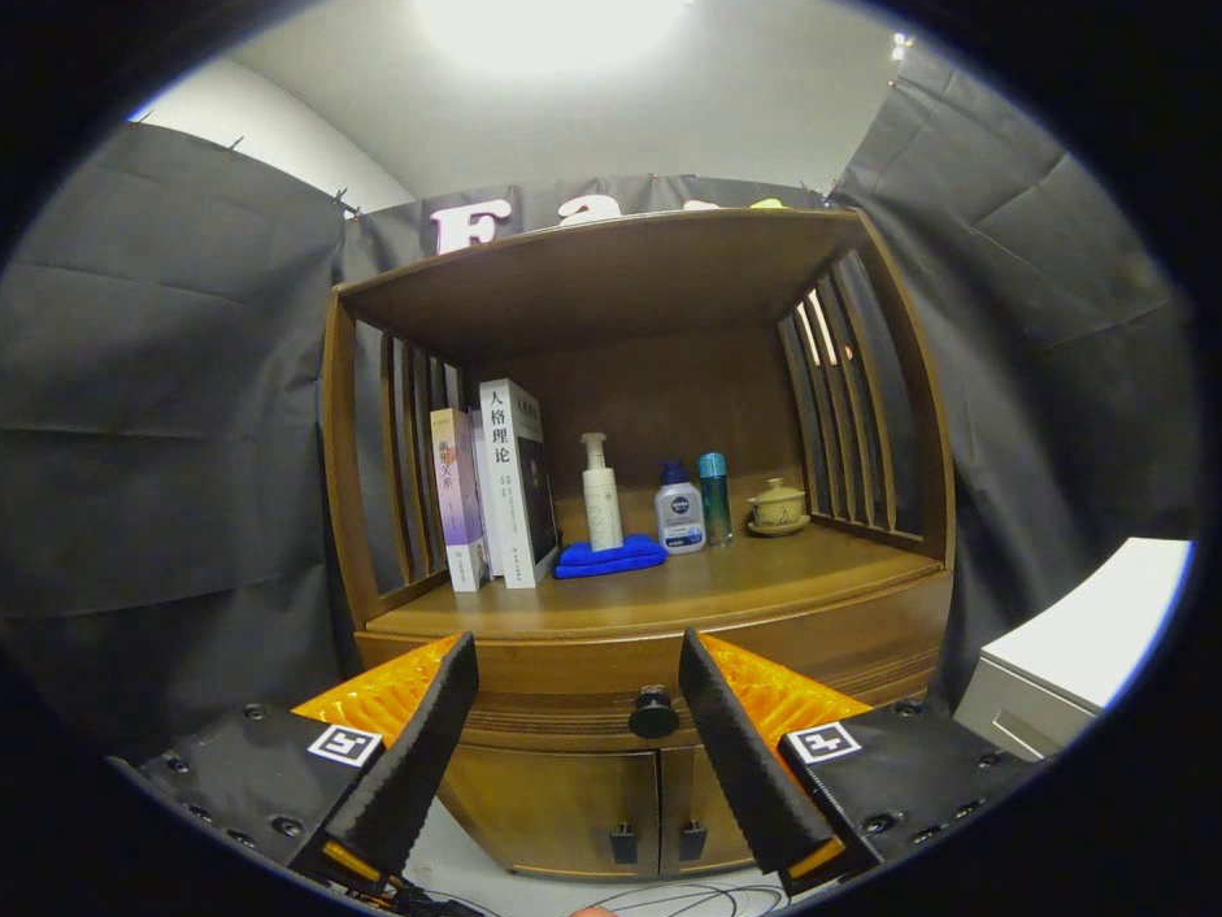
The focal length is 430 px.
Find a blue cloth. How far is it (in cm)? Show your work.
Location: (583, 561)
Endpoints: (558, 563), (664, 548)
Apparent size = √((664 − 558)² + (563 − 548)²) = 107 px
Physical size ≈ 12.6 cm
Distance from the camera = focal length × physical size ÷ apparent size = 430 × 12.6 ÷ 107 = 50.6 cm
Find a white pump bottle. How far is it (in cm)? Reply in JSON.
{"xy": [601, 477], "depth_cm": 55.2}
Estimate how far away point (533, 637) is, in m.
0.318
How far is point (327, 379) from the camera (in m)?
0.338
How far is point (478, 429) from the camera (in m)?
0.504
